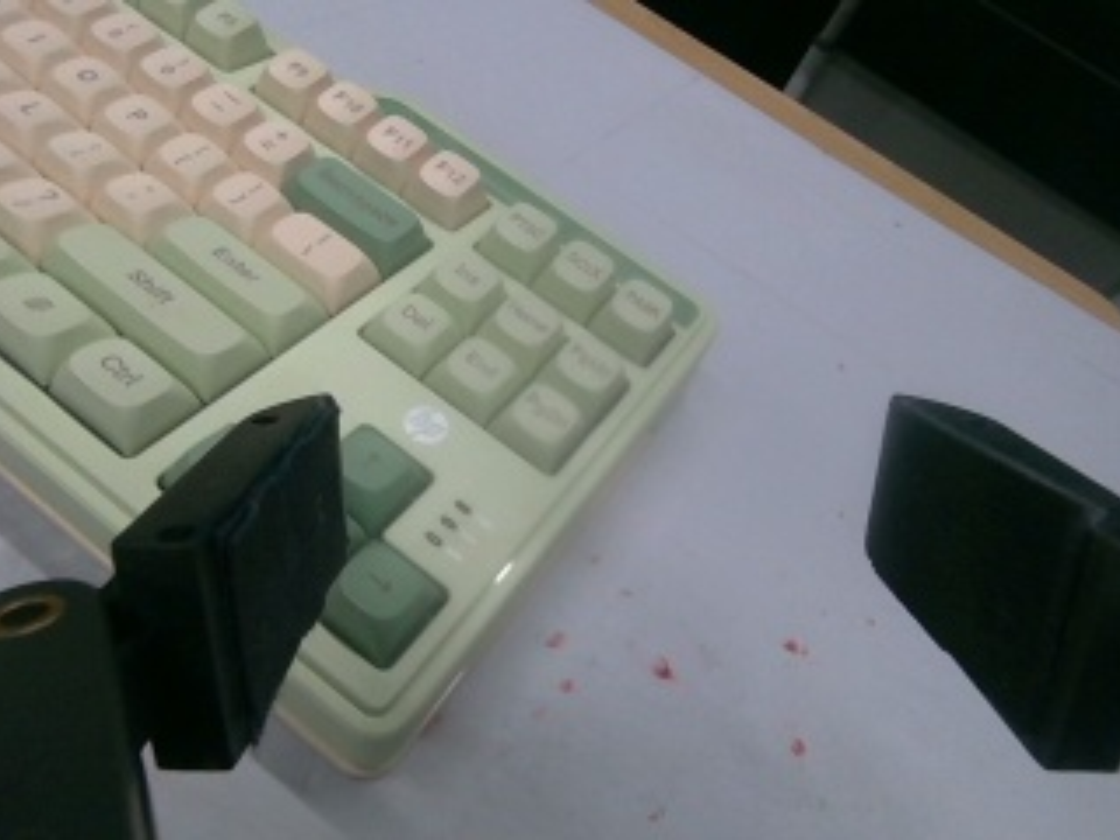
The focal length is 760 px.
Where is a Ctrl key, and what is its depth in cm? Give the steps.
Location: (113, 386)
Edges: (77, 355), (162, 428)
Apparent size = sqrt((162 - 77)**2 + (428 - 355)**2) = 112 px
Actual size ~ 2.1 cm
Distance = focal length * actual size / apparent size = 760 * 2.1 / 112 = 14.2 cm
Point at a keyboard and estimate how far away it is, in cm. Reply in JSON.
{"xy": [155, 236], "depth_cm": 17.5}
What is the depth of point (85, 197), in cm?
17.8
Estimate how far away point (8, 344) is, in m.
0.150
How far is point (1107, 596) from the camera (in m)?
0.066
